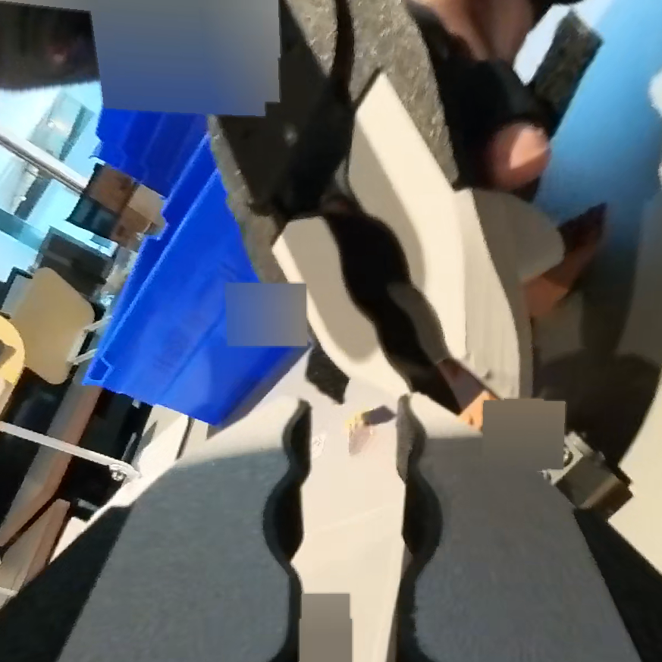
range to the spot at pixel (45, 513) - 175.2 centimeters
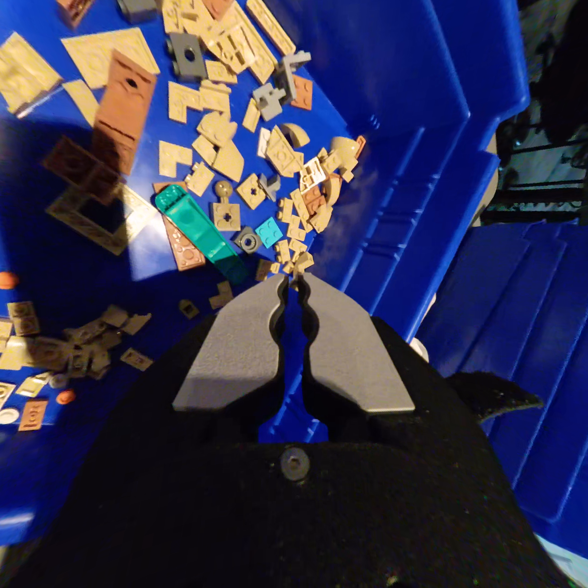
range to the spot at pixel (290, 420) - 16.1 centimeters
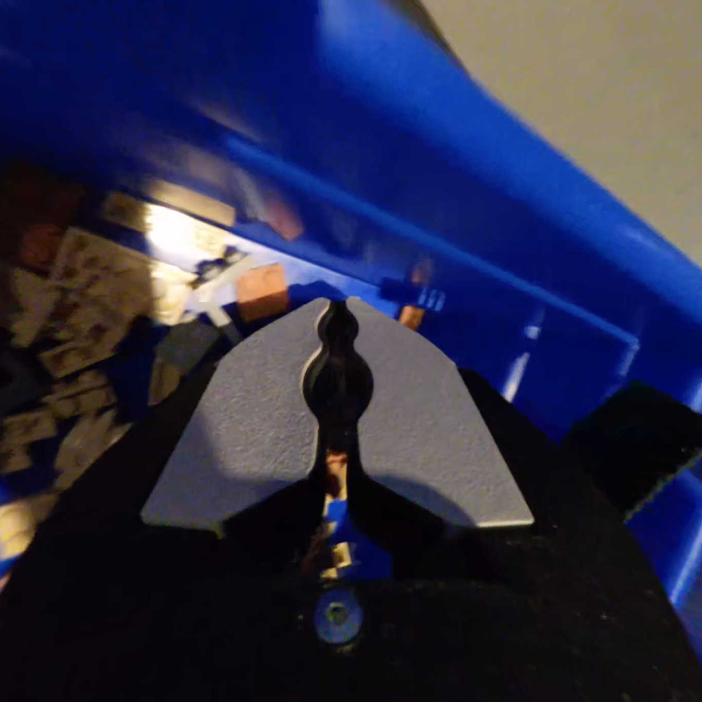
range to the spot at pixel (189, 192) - 8.9 centimeters
